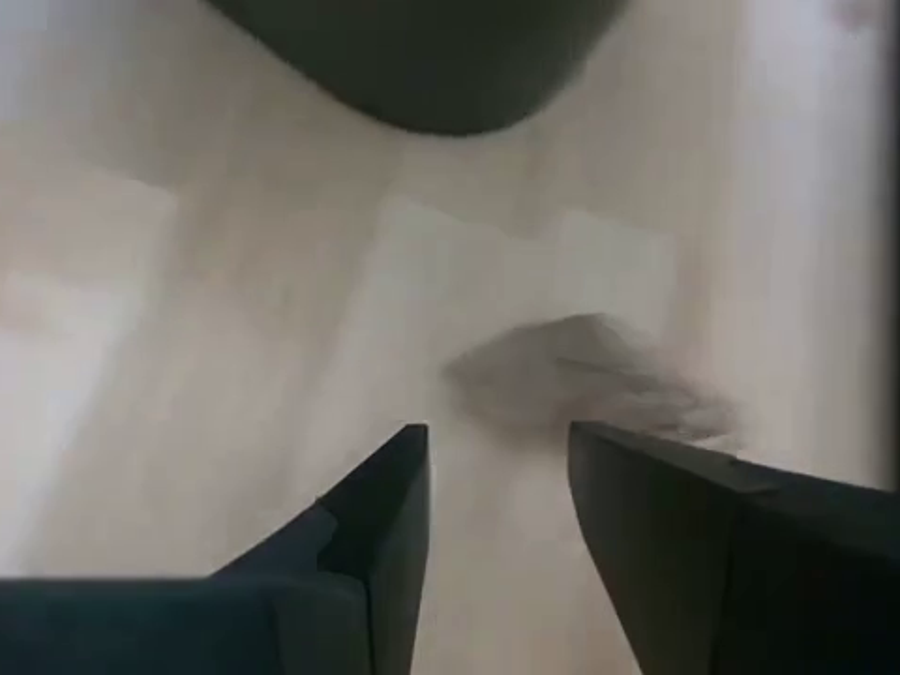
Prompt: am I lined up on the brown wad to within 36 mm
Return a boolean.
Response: true

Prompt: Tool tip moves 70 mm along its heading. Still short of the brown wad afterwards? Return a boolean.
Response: false

